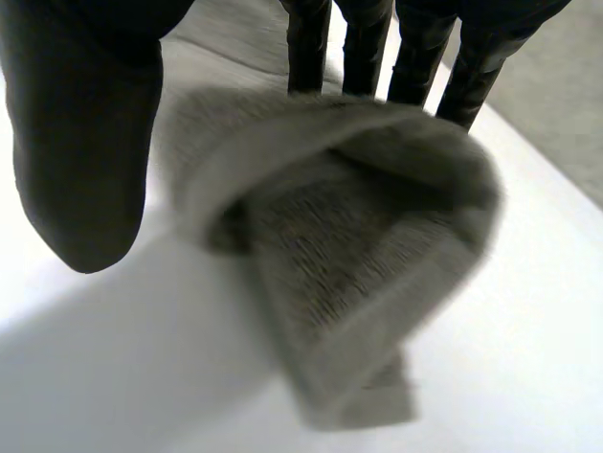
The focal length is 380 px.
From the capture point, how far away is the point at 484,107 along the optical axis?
0.587 meters

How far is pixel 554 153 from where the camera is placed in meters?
0.577

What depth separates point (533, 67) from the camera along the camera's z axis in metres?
0.550

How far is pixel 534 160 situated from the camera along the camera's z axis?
1.842 feet

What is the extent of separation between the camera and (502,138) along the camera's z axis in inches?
22.03

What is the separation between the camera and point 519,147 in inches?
22.21

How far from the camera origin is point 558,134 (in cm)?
56.5

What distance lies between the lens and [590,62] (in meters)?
0.514

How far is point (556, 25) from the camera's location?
0.517m
